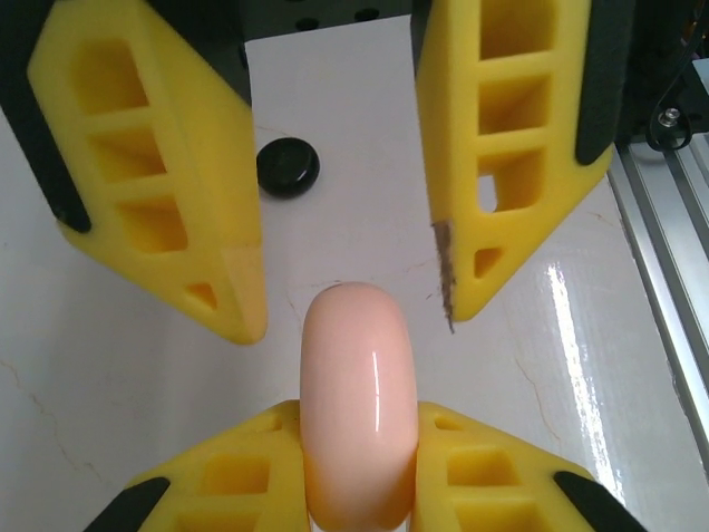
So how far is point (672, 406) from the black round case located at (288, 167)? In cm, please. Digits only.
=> 28.2
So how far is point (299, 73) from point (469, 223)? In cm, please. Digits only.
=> 35.9
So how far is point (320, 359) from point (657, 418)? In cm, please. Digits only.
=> 25.2
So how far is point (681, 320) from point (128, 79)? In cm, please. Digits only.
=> 30.8
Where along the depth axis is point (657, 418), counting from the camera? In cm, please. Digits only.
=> 24.1
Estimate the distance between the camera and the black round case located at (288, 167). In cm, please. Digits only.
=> 31.9
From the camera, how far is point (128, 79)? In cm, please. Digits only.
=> 7.1
